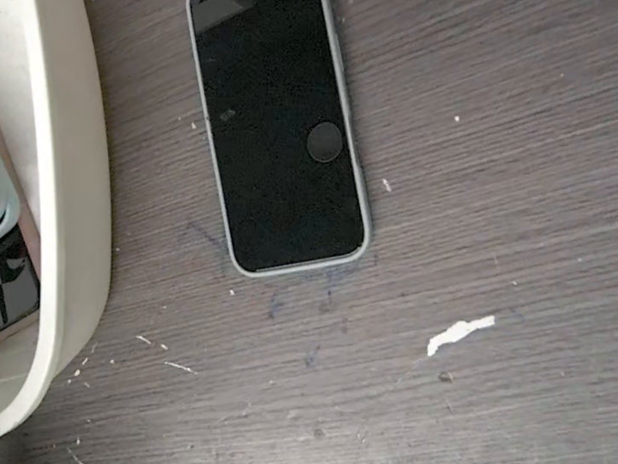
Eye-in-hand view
> Does the surface at (229, 438) appear closer to the camera than the surface at (507, 78) in this picture?
No
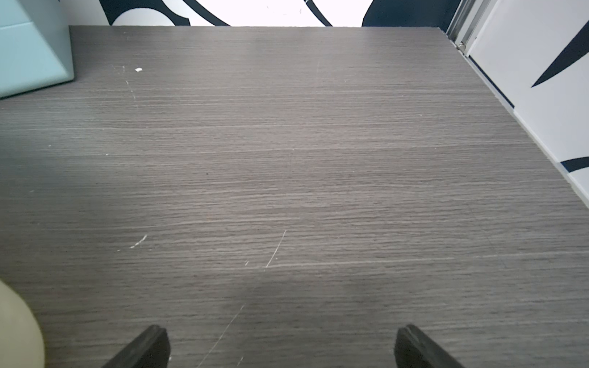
> Does the surface at (453, 151) appear closer to the camera than the surface at (421, 347) in this picture?
No
